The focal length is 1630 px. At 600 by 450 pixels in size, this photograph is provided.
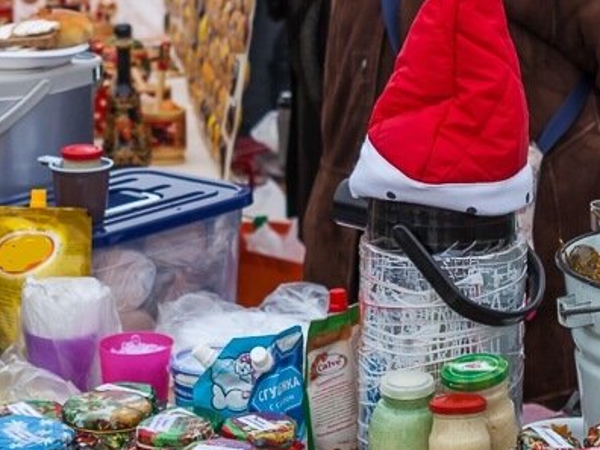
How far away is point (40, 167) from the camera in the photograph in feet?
7.99

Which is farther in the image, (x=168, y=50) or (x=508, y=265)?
(x=168, y=50)

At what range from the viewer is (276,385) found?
1.79 m

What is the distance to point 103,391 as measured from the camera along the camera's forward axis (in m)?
1.82

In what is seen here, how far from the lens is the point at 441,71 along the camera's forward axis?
171 cm

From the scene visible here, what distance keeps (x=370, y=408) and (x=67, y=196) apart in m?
0.69

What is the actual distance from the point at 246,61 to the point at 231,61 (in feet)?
0.20

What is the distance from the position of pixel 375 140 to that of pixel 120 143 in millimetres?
1920

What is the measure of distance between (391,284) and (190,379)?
28cm

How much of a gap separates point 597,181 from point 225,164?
127 cm

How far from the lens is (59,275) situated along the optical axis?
7.04 ft

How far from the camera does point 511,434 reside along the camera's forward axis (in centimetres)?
161

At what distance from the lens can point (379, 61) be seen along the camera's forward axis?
2987 mm

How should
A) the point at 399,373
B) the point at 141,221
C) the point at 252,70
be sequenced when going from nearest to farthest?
the point at 399,373
the point at 141,221
the point at 252,70

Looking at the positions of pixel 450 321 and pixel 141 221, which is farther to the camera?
pixel 141 221

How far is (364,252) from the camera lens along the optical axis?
5.70 ft

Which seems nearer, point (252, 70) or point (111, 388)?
point (111, 388)

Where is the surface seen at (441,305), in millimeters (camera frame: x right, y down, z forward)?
(146, 83, 1689)

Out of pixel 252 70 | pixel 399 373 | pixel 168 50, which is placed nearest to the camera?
pixel 399 373

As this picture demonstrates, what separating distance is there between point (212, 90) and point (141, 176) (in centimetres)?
157

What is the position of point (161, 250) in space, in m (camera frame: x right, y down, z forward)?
(-0.20, 0.04, 2.36)

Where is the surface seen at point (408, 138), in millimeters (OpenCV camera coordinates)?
(113, -90, 1693)

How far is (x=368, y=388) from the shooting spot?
1720mm
